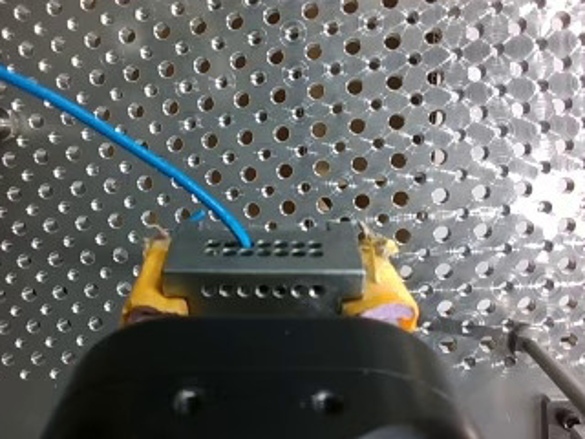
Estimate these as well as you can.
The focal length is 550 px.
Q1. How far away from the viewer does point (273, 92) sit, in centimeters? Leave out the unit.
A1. 29.3

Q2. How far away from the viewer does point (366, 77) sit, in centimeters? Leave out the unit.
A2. 28.7

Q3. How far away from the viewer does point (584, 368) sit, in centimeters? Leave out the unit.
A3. 29.3

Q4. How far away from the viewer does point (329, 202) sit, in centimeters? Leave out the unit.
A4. 30.1

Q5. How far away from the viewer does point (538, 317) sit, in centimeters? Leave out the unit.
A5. 29.3

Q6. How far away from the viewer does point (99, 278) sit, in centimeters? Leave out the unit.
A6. 31.6

